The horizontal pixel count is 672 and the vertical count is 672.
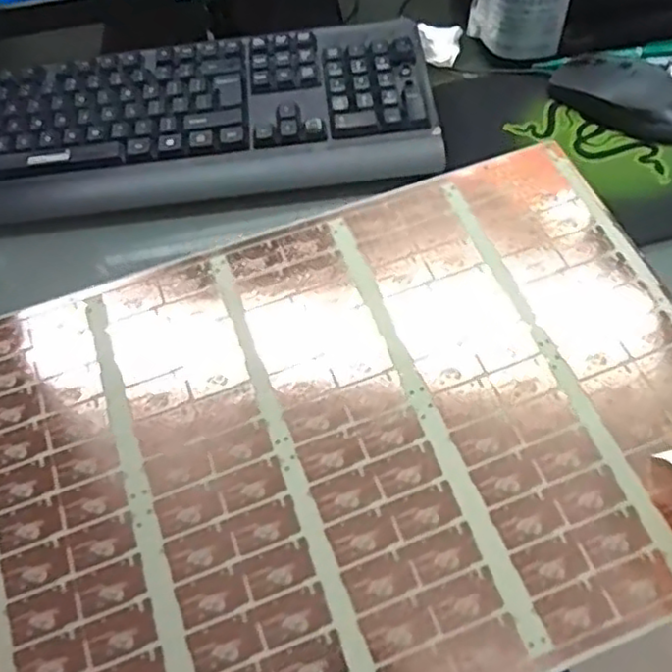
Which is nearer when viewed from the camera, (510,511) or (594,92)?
(510,511)

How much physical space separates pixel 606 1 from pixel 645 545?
1.389ft

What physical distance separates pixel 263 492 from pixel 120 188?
0.871 feet

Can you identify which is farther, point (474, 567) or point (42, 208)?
point (42, 208)

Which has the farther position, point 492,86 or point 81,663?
point 492,86

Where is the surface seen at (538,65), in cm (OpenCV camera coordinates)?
(17.2, -23.2, 56.3)

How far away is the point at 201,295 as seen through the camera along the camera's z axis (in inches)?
17.16

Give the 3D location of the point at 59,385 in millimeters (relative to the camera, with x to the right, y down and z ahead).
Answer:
(-169, 29, 405)

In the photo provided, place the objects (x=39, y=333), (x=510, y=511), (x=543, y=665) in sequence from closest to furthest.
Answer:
(x=543, y=665) < (x=510, y=511) < (x=39, y=333)

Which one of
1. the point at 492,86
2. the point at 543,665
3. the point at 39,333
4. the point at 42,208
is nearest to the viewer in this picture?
the point at 543,665

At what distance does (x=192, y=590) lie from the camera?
35.2cm

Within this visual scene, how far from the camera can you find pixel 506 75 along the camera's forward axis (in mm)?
563

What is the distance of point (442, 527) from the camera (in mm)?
362

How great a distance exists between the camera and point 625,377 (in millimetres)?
393

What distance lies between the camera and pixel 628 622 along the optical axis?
1.100 feet

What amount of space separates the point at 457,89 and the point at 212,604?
429mm

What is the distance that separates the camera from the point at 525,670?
32.9cm

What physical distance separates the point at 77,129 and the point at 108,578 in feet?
1.139

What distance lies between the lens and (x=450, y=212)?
1.501 ft

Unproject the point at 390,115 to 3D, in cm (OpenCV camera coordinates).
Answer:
(4.2, -17.0, 50.8)

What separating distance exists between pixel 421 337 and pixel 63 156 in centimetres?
31.3

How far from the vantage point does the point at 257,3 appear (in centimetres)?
63.0

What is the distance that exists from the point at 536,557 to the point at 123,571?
21.8 centimetres
